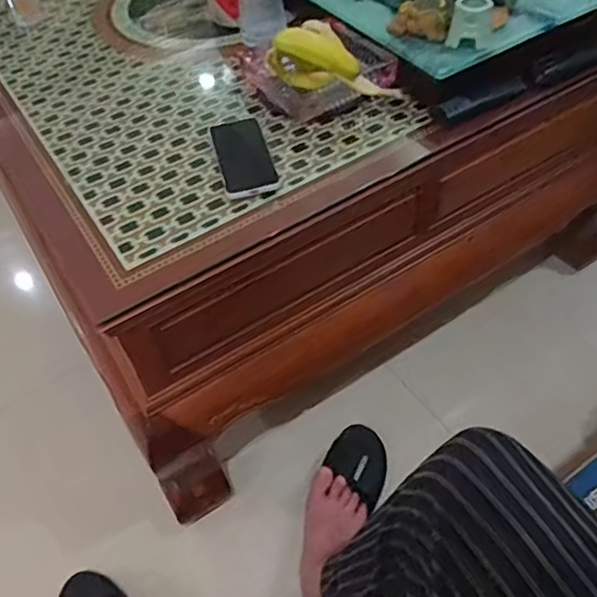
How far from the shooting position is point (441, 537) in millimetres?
502

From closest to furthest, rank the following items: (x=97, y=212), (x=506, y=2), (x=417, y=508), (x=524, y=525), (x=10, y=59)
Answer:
(x=524, y=525) < (x=417, y=508) < (x=97, y=212) < (x=506, y=2) < (x=10, y=59)

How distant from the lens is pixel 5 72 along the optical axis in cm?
102.4

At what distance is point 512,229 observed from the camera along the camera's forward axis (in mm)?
1126

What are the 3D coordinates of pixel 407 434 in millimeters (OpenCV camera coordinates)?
(196, 244, 1099)

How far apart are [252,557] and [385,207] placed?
22.85 inches

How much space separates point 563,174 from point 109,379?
84.3 cm

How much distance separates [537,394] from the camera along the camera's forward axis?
1.332 m

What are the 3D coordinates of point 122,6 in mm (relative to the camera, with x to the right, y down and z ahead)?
(-332, -552, 1155)

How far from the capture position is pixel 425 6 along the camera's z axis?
0.830 m

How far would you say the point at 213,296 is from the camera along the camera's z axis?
80.9 centimetres

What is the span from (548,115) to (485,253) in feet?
0.863

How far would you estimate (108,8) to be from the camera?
1154 millimetres

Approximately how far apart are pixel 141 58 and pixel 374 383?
0.719 m

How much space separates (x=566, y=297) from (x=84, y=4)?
1.134 meters

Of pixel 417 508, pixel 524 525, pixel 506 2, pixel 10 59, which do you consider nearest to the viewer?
pixel 524 525

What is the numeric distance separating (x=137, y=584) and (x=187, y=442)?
277 mm

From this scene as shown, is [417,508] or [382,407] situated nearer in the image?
[417,508]

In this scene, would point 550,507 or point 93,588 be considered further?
point 93,588

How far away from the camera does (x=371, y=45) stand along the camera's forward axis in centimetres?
90.7

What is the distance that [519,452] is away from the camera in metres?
0.518

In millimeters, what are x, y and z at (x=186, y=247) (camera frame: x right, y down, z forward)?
(-138, -63, 753)
